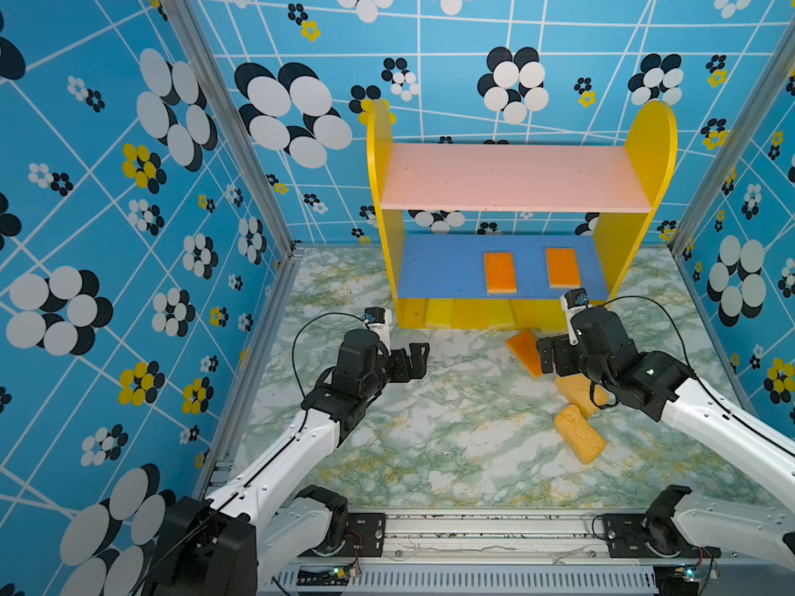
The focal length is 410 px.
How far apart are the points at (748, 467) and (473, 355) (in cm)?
60.8
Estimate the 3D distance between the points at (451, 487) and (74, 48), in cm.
94.3
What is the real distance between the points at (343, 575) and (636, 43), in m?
1.162
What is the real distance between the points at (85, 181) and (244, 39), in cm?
43.0
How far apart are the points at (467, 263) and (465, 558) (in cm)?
60.4
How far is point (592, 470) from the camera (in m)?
0.825
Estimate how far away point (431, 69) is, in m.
0.884
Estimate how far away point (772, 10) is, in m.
0.785
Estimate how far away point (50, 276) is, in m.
0.550
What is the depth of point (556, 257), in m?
0.995
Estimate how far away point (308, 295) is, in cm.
112.0
